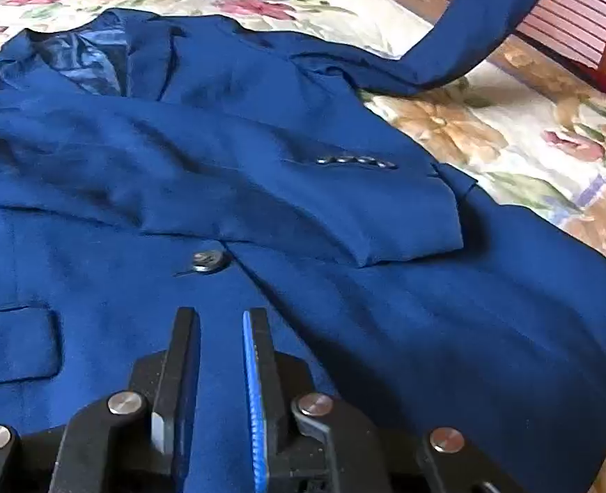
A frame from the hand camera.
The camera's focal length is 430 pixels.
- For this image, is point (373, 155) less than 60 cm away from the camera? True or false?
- True
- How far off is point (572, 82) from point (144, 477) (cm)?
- 73.5 cm
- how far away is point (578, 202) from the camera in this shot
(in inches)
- 14.6 in
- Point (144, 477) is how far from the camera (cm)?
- 6.4 cm
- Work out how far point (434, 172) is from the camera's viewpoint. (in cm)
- 31.9 cm
